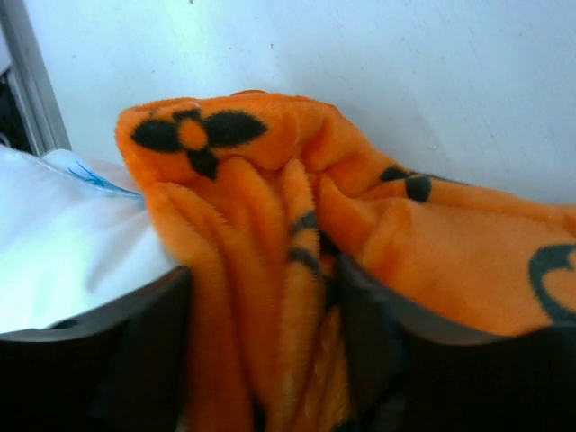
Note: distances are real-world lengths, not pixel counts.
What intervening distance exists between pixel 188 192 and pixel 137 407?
84mm

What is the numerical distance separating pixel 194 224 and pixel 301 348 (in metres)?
0.060

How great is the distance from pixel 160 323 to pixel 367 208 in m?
0.098

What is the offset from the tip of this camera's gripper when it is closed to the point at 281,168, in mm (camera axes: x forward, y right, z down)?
(6, 1, -40)

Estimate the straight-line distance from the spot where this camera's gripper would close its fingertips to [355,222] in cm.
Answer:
3.6

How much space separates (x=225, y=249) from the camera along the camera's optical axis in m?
0.134

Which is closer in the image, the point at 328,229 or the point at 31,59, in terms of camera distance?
the point at 328,229

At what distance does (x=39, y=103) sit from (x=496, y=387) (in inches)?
19.57

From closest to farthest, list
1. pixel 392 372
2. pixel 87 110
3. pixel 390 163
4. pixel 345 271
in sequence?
pixel 392 372 → pixel 345 271 → pixel 390 163 → pixel 87 110

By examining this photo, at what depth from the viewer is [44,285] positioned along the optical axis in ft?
0.470

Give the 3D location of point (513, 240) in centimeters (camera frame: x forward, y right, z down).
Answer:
(15.5, 9.5, 0.8)

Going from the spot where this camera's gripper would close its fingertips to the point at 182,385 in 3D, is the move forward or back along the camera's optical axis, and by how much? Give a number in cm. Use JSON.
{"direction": "back", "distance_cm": 3.9}

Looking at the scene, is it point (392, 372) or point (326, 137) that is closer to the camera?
point (392, 372)

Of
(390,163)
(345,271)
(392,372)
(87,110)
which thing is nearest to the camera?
(392,372)

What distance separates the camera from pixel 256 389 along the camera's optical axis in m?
0.122

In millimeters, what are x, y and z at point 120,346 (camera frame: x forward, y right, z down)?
(68, -33, 24)

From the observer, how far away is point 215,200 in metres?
0.148

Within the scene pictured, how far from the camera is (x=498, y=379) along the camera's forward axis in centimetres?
4.1

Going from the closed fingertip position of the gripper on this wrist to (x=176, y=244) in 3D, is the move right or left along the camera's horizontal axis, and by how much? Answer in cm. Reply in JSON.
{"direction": "left", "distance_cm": 3.6}

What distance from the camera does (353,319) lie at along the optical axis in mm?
111

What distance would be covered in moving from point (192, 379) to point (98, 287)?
5.3 cm

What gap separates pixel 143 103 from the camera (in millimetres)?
357

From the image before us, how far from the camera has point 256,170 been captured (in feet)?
0.499

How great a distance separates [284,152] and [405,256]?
6.4cm

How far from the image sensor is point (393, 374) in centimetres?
6.8

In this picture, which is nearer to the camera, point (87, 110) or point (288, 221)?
point (288, 221)

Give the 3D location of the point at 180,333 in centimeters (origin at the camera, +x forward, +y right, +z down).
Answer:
(10.8, -3.4, 3.4)
